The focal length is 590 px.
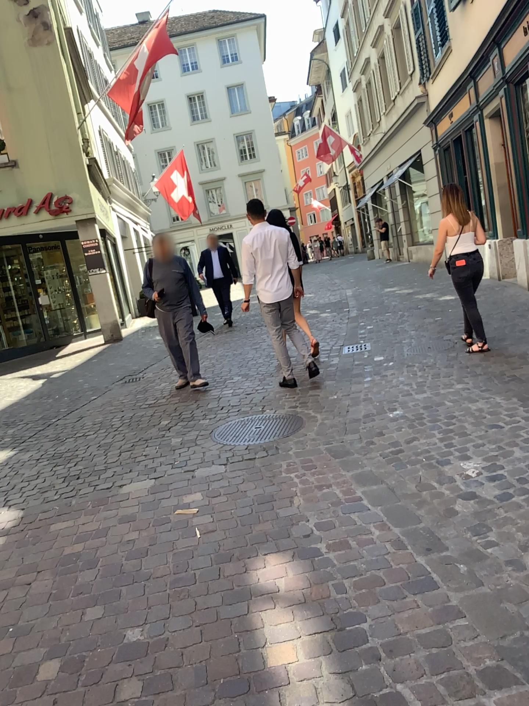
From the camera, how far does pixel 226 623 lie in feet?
7.13

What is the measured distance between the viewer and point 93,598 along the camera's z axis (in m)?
2.49

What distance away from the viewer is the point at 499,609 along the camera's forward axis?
2037 millimetres

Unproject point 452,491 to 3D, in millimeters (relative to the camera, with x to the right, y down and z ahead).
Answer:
(930, 698, 2949)

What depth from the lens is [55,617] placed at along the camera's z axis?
239cm

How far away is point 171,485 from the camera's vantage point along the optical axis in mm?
3596

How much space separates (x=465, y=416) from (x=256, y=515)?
1683 millimetres

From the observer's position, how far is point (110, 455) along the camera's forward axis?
438 centimetres

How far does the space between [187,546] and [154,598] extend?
0.41 m

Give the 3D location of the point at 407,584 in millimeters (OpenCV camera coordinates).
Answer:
(542, 890, 2250)

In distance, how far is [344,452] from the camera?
3.74m

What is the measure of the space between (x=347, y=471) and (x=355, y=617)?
137 centimetres

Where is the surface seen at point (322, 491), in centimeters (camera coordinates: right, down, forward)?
(31, 76, 321)

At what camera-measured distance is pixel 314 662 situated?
1.90 metres

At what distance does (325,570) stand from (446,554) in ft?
1.64

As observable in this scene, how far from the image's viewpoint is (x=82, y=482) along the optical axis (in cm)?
392
